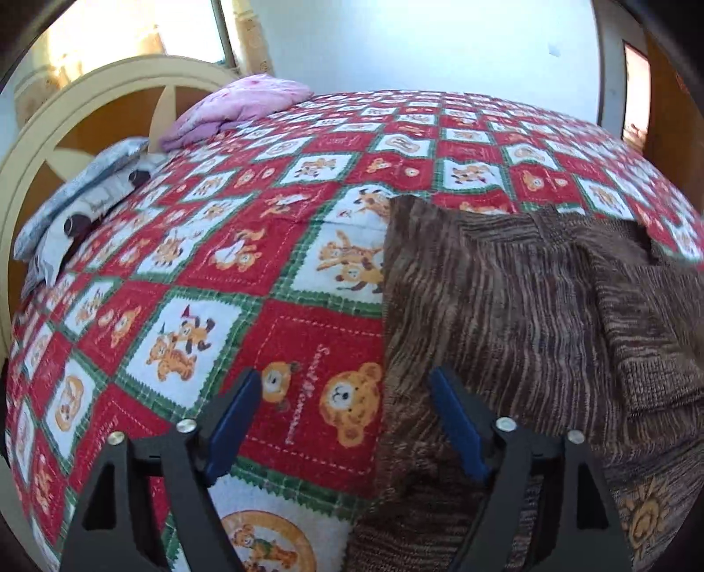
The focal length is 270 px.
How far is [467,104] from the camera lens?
0.575 m

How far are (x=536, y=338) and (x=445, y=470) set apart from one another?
7.9 cm

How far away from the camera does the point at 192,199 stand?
32.9cm

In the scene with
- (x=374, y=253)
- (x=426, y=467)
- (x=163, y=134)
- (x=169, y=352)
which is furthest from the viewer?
(x=163, y=134)

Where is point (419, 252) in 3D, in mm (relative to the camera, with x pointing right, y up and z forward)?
(44, 27, 153)

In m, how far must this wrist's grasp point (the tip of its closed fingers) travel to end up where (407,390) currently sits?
0.035

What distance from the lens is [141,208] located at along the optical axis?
381mm

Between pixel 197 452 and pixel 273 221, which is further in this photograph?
pixel 273 221

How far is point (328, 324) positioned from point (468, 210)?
164 mm

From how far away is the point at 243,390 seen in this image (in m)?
0.091

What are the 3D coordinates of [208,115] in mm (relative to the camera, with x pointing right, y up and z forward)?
(-494, 666, 714)

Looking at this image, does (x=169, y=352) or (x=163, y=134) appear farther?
(x=163, y=134)

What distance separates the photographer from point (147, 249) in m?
0.250

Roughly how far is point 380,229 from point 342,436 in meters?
0.150

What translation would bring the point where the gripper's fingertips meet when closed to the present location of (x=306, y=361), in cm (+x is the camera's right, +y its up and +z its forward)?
(-1.9, 0.3, 0.1)

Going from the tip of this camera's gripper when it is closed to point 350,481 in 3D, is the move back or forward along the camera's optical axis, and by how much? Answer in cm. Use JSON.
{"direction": "back", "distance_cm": 3.9}

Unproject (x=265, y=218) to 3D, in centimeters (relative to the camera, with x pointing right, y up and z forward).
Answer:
(-7.3, 7.3, 23.3)

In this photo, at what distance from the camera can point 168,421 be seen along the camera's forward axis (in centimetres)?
11.0

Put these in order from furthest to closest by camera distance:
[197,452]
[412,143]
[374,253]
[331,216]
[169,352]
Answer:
[412,143] → [331,216] → [374,253] → [169,352] → [197,452]

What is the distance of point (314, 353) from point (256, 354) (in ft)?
0.105

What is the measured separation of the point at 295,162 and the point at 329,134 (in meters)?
0.125

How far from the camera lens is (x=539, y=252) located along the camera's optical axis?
146 millimetres

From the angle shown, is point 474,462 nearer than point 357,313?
Yes

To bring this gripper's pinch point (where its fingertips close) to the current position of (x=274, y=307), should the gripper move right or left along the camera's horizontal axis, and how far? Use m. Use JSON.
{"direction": "left", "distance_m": 0.042}

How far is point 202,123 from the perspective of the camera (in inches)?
28.61

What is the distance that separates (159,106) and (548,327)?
1371 millimetres

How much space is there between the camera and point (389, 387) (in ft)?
0.370
